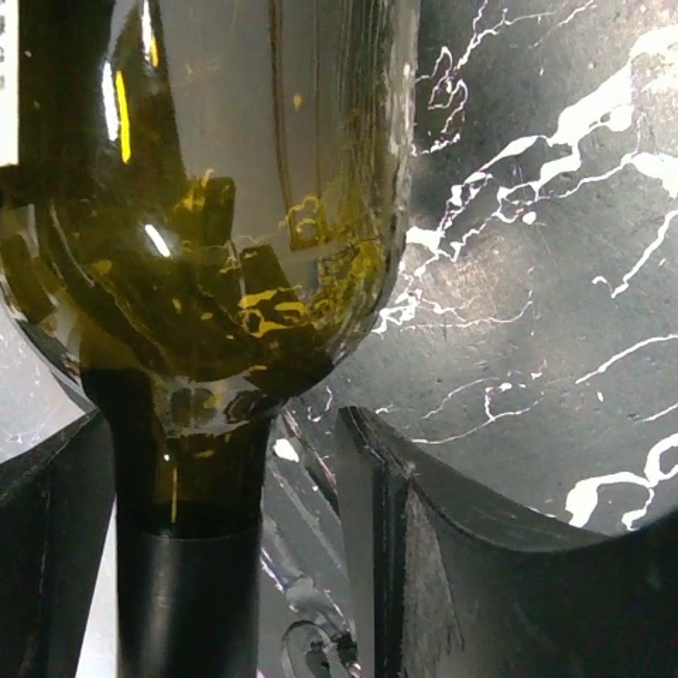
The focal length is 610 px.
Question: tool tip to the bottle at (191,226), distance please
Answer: 0.08 m.

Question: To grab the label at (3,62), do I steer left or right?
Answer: Left.

